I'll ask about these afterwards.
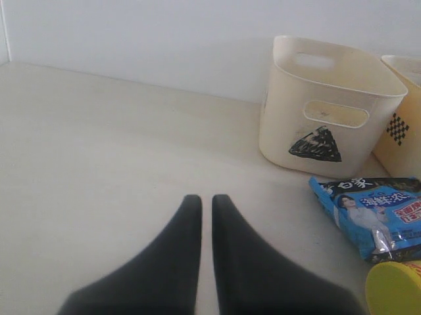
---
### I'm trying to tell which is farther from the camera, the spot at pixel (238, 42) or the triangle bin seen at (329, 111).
the spot at pixel (238, 42)

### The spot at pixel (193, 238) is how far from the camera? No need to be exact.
83 millimetres

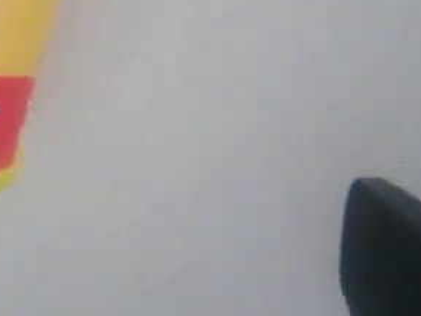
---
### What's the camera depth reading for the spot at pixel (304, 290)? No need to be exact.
275 millimetres

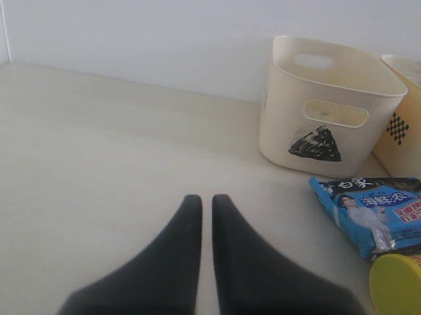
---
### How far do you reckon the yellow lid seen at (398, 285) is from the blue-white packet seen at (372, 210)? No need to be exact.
106 millimetres

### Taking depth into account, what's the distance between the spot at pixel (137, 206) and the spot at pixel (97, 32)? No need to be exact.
425 millimetres

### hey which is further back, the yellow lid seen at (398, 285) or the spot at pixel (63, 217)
the spot at pixel (63, 217)

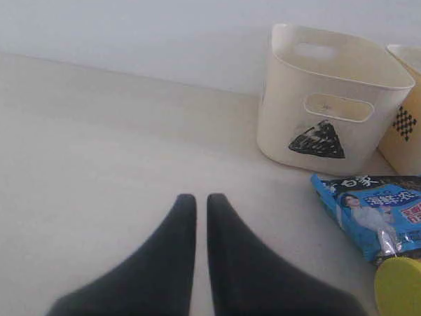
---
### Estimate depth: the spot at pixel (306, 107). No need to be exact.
418 millimetres

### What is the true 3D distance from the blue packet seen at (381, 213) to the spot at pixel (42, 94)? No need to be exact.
511 millimetres

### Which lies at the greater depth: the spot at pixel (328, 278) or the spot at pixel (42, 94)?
the spot at pixel (42, 94)

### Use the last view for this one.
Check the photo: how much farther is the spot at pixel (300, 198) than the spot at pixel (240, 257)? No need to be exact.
353 millimetres

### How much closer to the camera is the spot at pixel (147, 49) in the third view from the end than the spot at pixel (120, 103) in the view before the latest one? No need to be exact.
350 millimetres

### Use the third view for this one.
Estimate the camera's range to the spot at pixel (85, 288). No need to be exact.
277 millimetres

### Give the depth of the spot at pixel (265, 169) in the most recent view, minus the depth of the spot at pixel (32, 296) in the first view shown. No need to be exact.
207 millimetres

